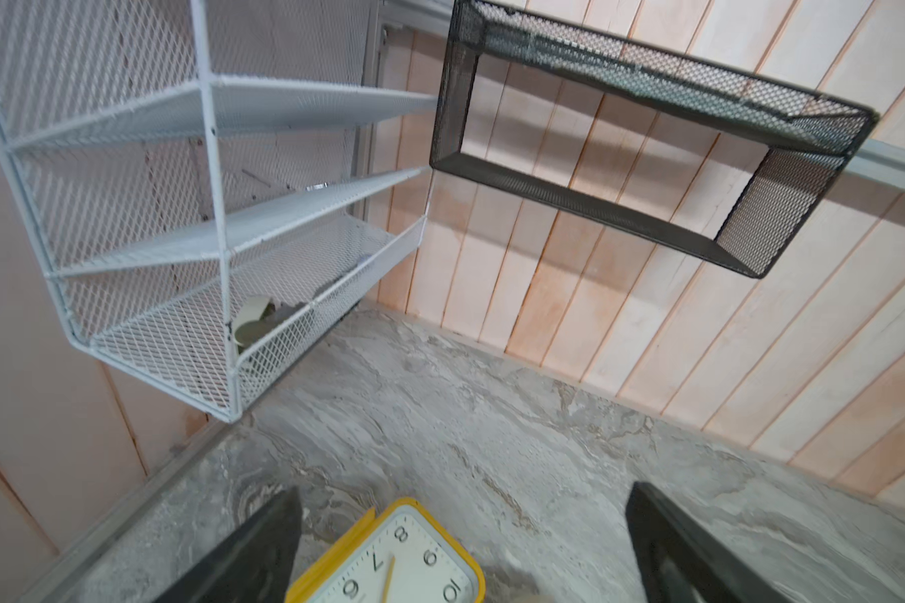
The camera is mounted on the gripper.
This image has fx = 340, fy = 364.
How far is the yellow clock at (393, 558) laterally from where the fingertips are, in centimetres?
Left by 5.4cm

I need the approach-axis distance from the fingertips to the yellow clock at (393, 558). (in centimetres)
About 8.7cm

